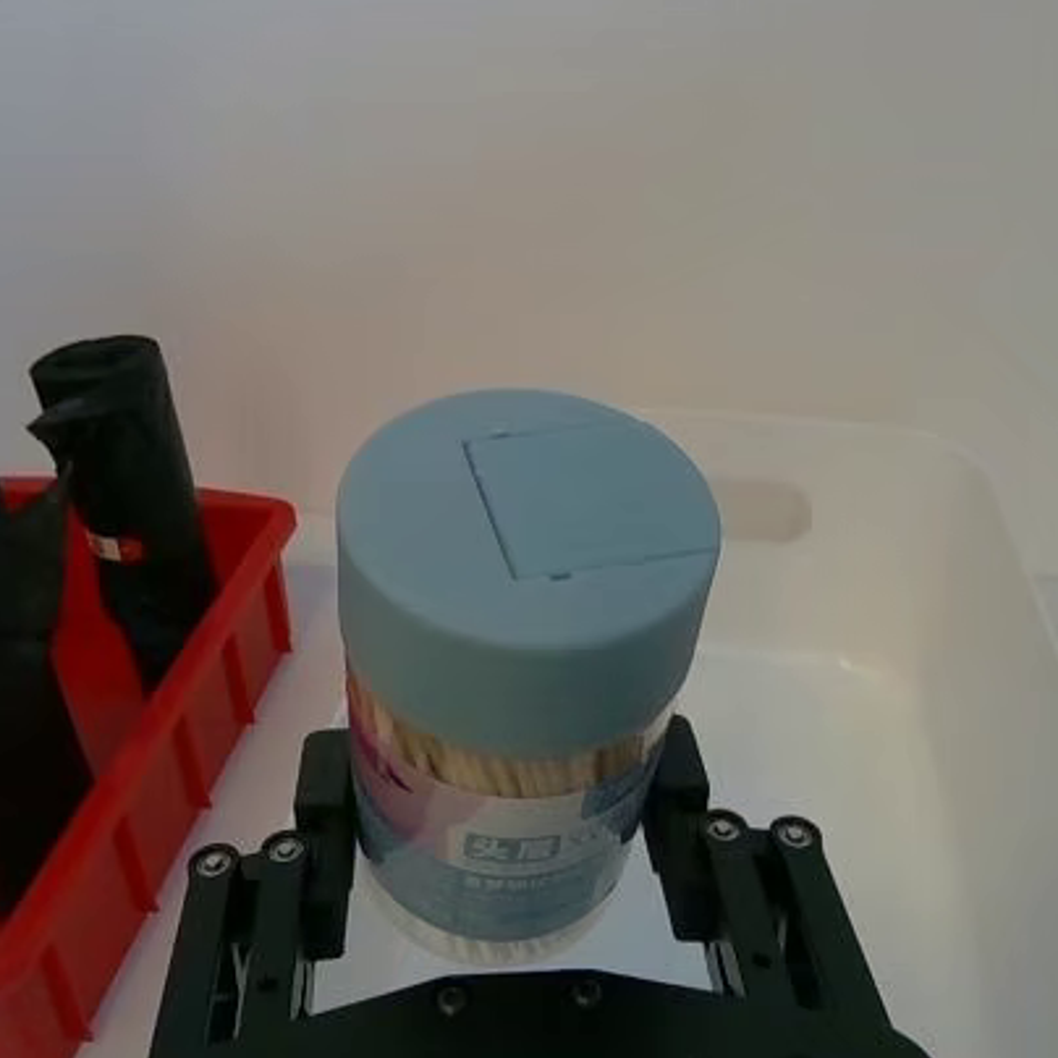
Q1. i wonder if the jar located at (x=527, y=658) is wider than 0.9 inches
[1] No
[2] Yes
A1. [2]

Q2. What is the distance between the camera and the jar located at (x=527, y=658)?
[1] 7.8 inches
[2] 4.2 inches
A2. [2]

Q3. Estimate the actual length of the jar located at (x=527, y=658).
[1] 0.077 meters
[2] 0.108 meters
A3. [1]

